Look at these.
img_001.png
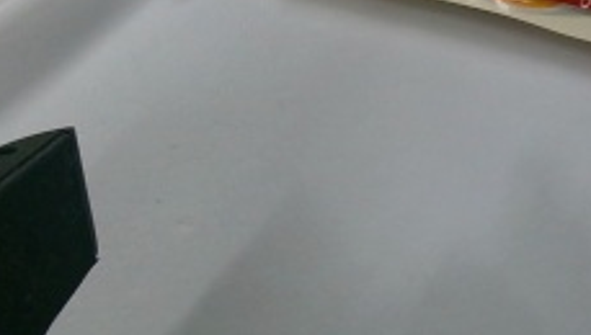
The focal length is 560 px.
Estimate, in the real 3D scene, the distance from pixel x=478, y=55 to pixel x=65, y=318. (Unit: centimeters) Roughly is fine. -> 12
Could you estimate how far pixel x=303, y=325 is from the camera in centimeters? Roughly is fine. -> 12
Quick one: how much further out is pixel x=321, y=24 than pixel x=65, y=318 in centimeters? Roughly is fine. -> 3
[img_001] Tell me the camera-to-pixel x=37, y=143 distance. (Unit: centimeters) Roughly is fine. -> 8
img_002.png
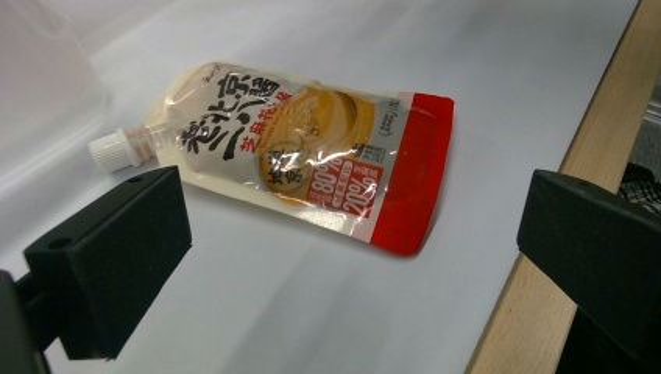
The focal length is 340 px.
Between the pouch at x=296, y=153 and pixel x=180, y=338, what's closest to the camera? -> pixel x=180, y=338
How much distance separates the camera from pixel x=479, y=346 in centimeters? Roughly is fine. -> 13
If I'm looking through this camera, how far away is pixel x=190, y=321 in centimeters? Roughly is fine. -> 13
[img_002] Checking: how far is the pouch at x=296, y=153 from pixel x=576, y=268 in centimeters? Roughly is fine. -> 11
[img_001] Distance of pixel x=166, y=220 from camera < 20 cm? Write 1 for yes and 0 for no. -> 1
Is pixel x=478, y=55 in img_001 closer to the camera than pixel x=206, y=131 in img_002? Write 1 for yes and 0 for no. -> 1
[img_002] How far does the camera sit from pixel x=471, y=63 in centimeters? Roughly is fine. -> 21
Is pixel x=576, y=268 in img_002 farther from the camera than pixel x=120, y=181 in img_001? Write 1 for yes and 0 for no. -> 0
